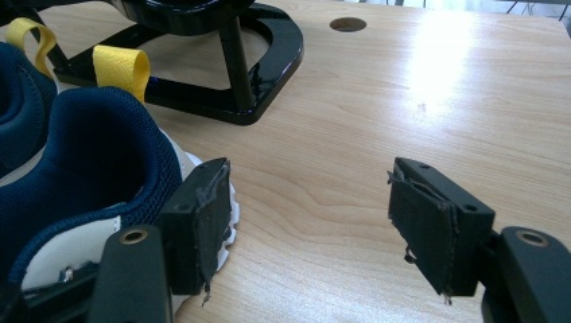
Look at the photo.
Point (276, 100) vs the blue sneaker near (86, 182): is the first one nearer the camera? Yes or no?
no
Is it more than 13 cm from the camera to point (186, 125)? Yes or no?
yes
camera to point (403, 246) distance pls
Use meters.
Looks like 0.178 m.
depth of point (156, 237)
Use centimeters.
6.7 cm or so.
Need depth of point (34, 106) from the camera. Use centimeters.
Its depth is about 17.2 cm.
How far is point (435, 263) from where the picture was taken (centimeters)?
The depth is 7.6 cm.
